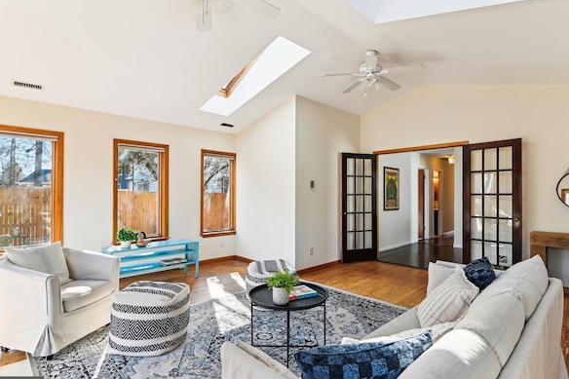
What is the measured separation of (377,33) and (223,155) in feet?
11.8

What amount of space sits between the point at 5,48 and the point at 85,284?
7.81ft

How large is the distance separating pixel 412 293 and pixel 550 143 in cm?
276

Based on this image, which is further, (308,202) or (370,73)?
(308,202)

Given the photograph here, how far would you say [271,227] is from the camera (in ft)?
17.9

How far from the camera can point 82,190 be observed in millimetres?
4431

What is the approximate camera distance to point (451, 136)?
5.11 meters

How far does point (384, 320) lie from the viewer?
3.25 metres

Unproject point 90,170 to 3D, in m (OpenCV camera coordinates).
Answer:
(-2.74, -0.26, 4.50)

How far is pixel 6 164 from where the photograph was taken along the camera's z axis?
3962 mm

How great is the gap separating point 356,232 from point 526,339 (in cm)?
465

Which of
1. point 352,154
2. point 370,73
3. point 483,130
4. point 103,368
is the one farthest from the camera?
point 352,154

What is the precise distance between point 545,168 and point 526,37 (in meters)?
2.11

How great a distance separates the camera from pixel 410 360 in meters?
1.09

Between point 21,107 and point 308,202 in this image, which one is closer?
point 21,107

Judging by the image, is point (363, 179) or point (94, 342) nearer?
point (94, 342)

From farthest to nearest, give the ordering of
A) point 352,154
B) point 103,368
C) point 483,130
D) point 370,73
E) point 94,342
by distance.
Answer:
point 352,154 > point 483,130 > point 370,73 > point 94,342 > point 103,368

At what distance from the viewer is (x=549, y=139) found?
424 centimetres

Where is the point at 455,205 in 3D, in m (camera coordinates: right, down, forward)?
(4.03, 0.37, 7.40)

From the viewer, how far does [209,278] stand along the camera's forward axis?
4878 millimetres

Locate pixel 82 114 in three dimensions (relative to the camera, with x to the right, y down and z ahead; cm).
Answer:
(-280, -104, 442)

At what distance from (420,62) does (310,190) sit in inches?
95.9

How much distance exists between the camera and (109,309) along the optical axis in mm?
3073
